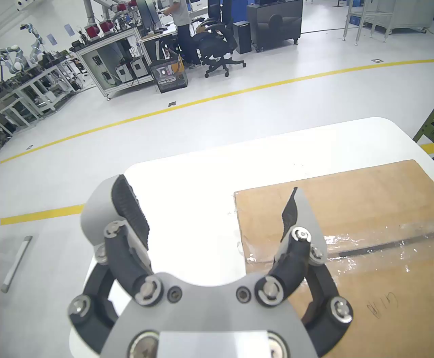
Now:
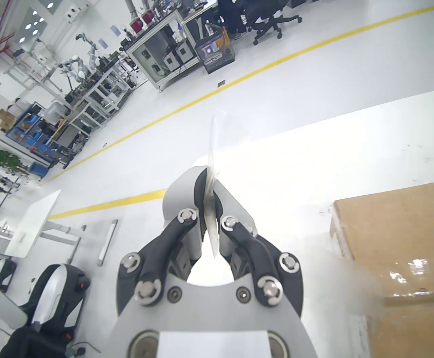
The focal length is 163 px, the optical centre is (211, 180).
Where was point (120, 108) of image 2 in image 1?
[57, 109]
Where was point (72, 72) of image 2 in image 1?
[7, 61]
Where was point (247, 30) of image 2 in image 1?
[201, 63]
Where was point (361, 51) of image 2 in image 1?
[286, 97]
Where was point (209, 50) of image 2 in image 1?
[163, 71]
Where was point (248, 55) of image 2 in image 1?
[199, 84]
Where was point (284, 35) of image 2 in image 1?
[231, 74]
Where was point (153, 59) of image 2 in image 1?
[105, 67]
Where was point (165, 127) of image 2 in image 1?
[108, 136]
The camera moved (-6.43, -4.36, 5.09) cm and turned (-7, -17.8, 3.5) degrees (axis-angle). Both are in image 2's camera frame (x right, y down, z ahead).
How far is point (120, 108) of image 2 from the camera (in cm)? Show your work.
Same point in image 1: (57, 109)
Lens distortion: too large to triangulate
Estimated depth ≈ 402.6 cm
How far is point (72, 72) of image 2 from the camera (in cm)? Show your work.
Same point in image 1: (7, 61)
Lens distortion: too large to triangulate
Estimated depth ≈ 347.0 cm
